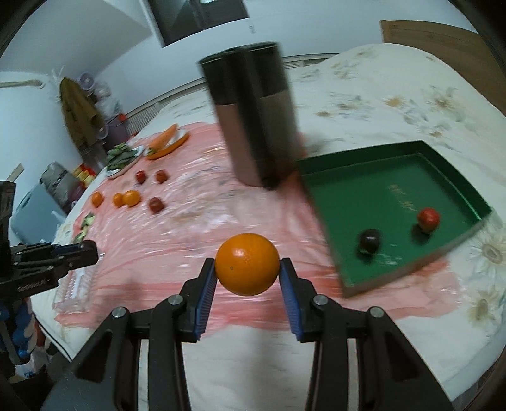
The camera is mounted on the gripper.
The real width of the orange fruit at 246,263 is roughly 0.037 m.
In camera coordinates, the dark purple fruit at 369,240 has a depth of 0.179 m.
Between the green tray at 378,187 and the orange fruit at 246,263, the greater distance from the camera belongs to the green tray.
The 3D distance between the green tray at 378,187 and the red fruit at 141,177 comes to 0.534 m.
